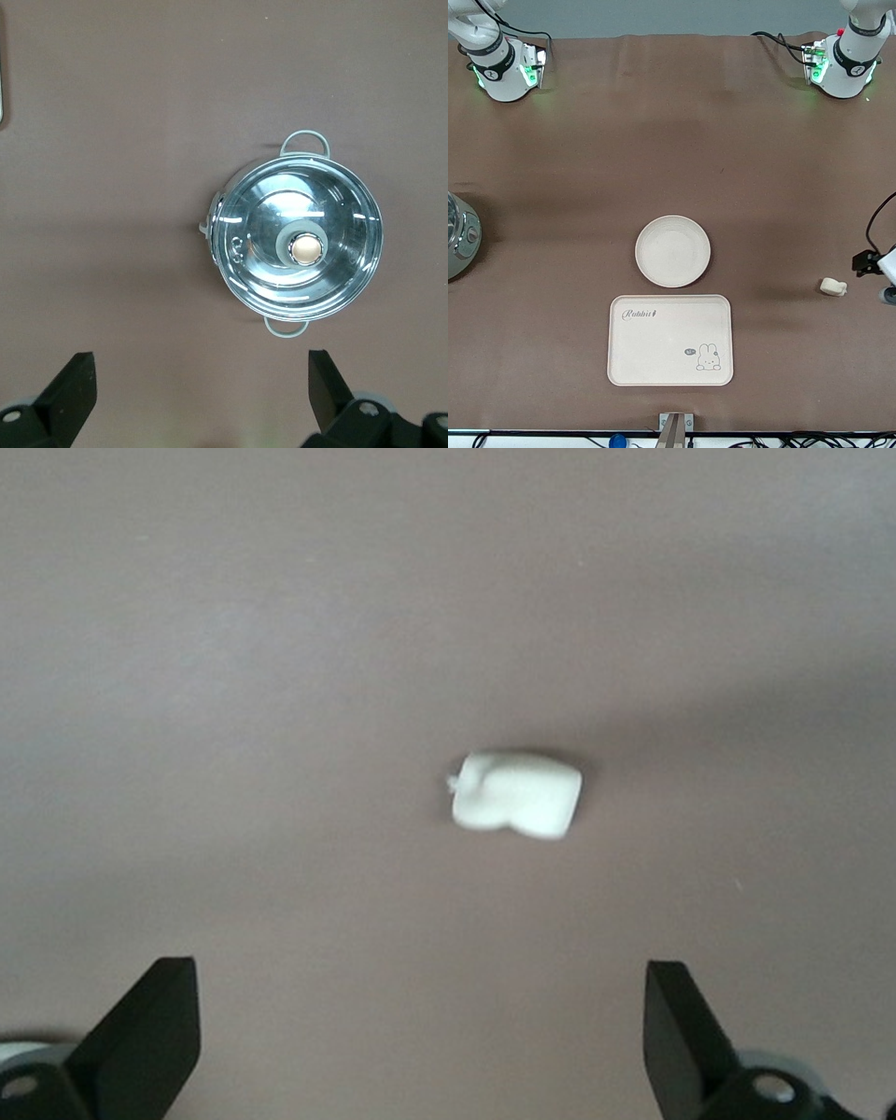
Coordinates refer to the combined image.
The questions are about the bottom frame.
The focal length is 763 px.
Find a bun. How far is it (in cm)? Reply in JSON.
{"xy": [516, 797], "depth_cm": 39.5}
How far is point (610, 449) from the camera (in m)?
0.378
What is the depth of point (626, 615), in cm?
38.9
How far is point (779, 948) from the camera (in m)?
0.409
